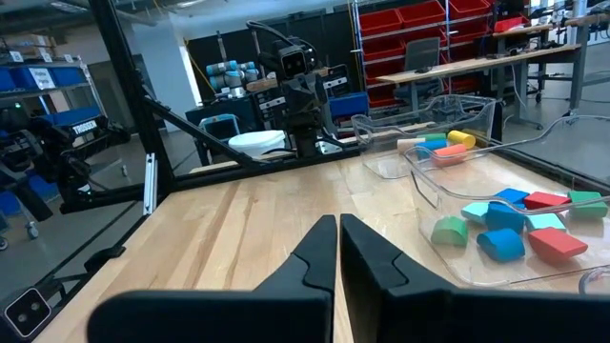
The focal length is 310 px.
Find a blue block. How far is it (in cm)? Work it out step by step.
Pixel: (500, 243)
Endpoints: (497, 230), (504, 261)
Size in pixels = √((504 − 497)² + (261 − 230)²) = 32 px
Physical size ≈ 3.3 cm
Depth = focal length × physical size / size in pixels = 310 × 3.3 / 32 = 32.0 cm
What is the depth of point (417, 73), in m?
3.02
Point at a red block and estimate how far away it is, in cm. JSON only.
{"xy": [556, 247], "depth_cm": 30.3}
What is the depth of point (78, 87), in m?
3.62
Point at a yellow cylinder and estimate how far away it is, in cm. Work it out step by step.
Pixel: (458, 137)
Endpoints: (448, 134), (475, 143)
Size in pixels = √((475 − 448)² + (143 − 134)²) = 28 px
Physical size ≈ 5.9 cm
Depth = focal length × physical size / size in pixels = 310 × 5.9 / 28 = 65.3 cm
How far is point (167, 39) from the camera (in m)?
4.57
